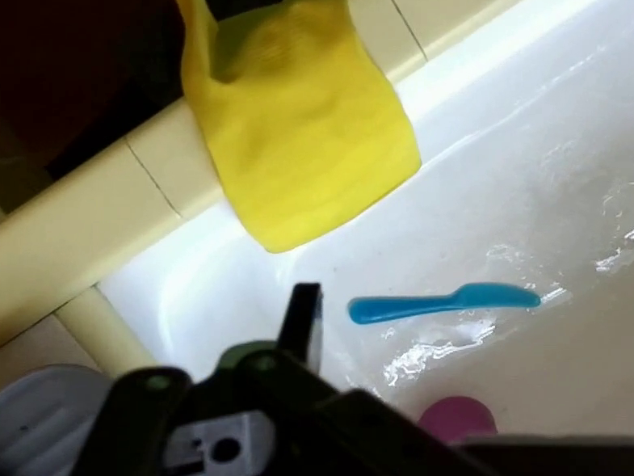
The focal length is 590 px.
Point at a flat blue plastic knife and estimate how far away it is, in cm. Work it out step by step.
Position in the image: (442, 302)
Edge pixels: (348, 311), (535, 292)
Span in pixels = √((535 - 348)² + (311 - 292)²) = 188 px
Physical span ≈ 17.2 cm
Distance = focal length × physical span / span in pixels = 590 × 17.2 / 188 = 54.0 cm
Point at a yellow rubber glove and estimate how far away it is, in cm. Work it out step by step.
Position in the image: (306, 134)
Edge pixels: (192, 112), (361, 41)
Span in pixels = √((361 - 192)² + (112 - 41)²) = 183 px
Physical span ≈ 9.3 cm
Distance = focal length × physical span / span in pixels = 590 × 9.3 / 183 = 30.0 cm
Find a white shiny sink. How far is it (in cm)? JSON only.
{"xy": [621, 151], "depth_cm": 51.8}
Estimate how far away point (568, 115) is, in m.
0.505
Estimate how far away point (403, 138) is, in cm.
34.2
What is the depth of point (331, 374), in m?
0.543
